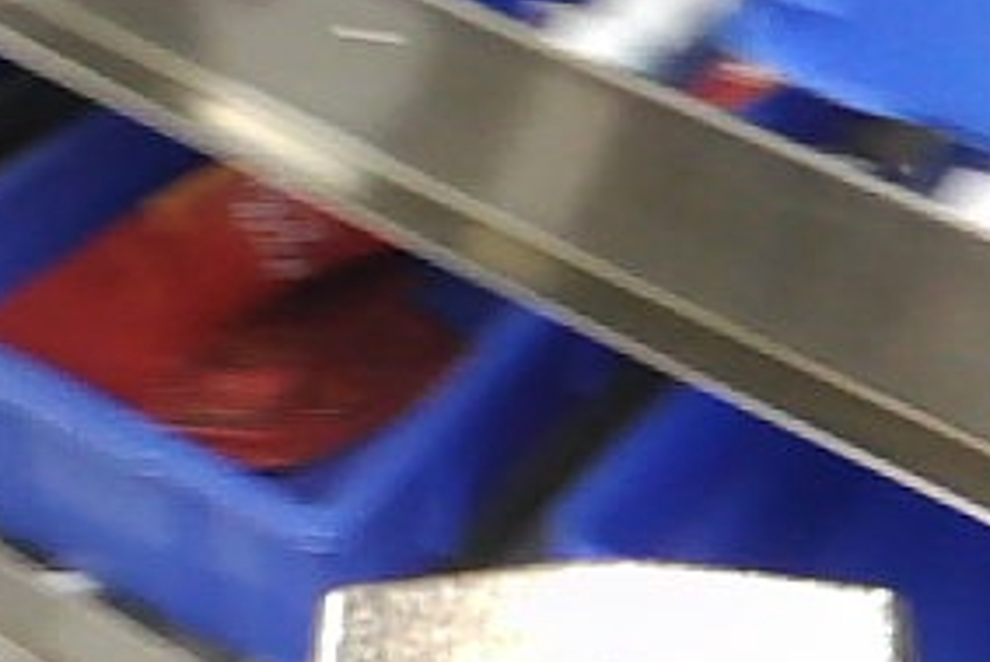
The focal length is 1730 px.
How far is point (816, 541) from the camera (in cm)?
108.8
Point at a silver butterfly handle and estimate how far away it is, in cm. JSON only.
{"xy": [606, 653], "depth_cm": 12.3}
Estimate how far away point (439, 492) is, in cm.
102.0
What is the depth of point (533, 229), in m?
0.579
